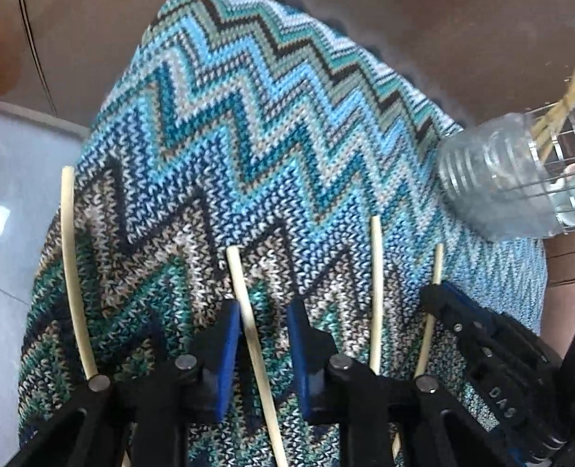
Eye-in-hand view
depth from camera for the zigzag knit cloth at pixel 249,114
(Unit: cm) Roughly 14.3 centimeters.
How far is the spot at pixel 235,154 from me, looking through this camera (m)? The depth is 0.134 meters.
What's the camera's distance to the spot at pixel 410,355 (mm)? Around 170 millimeters.
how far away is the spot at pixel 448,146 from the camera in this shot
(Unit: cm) Estimated at 21.0 centimeters.
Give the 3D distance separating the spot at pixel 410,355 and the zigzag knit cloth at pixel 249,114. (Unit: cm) About 18.1 centimeters.
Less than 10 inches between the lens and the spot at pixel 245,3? yep
